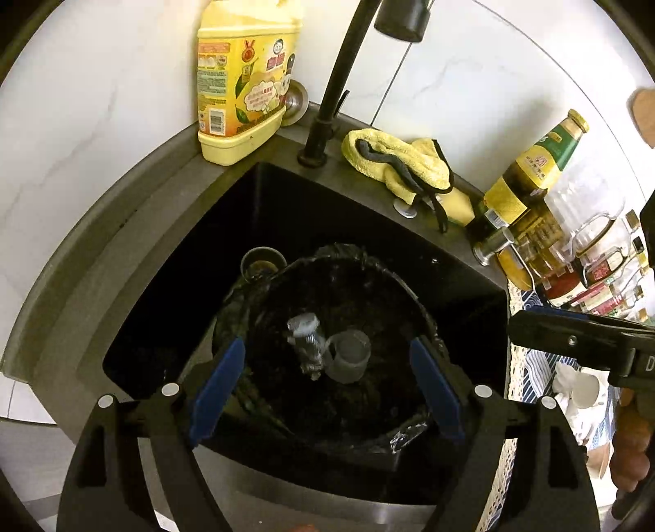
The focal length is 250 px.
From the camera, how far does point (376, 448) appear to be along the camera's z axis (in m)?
0.208

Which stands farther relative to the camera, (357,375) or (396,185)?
(357,375)

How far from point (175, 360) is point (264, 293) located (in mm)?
161

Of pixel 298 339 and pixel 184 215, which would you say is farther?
pixel 298 339

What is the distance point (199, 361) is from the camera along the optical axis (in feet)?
1.057

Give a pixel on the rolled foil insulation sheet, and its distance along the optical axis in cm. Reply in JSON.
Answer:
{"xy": [305, 344], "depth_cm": 34.8}

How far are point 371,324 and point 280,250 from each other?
7.50 inches

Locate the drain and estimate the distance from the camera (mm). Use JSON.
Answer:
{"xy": [261, 261], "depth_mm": 416}

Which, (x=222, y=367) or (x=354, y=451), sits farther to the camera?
(x=354, y=451)

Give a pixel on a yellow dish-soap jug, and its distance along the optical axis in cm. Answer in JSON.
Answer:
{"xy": [242, 82], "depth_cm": 18.7}

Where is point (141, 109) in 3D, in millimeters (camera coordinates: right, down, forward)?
(-180, -158, 154)

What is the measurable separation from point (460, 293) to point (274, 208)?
1.009ft

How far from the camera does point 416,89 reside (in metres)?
0.273

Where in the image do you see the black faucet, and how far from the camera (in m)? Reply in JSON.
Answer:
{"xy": [331, 94], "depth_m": 0.225}

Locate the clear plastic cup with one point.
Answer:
(347, 357)

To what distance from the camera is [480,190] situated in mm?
358

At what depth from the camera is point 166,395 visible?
64 millimetres

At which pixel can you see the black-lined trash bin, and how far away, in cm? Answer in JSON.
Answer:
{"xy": [254, 295], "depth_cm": 27.1}

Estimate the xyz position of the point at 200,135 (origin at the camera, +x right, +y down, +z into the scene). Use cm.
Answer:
(-14.9, -16.0, 23.4)

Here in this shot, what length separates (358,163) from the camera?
0.323 metres

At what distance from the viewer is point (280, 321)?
13.49 inches

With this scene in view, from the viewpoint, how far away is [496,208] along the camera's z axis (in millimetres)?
298

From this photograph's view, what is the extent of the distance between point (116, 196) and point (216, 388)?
0.742 ft
